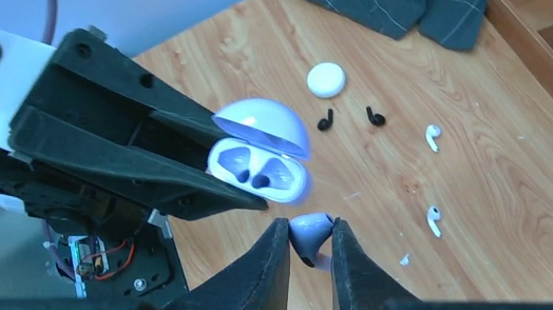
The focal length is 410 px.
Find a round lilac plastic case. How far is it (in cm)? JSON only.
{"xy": [253, 160], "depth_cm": 18.0}
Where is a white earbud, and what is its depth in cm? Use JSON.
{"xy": [432, 131], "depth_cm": 47.5}
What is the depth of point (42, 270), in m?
0.506
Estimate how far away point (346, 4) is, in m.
0.573
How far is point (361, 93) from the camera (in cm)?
52.7
